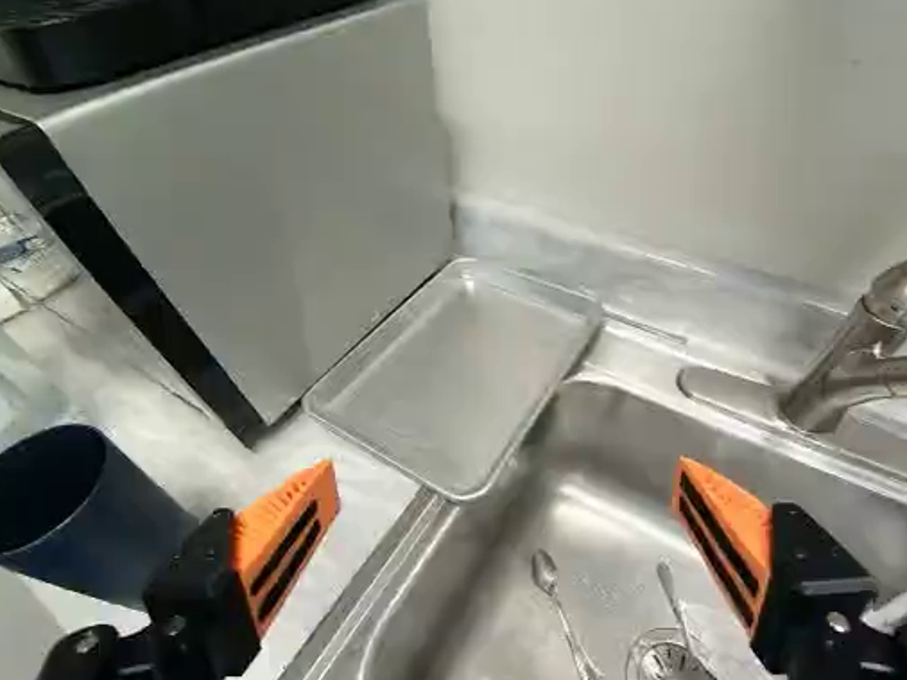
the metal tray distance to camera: 0.505 m
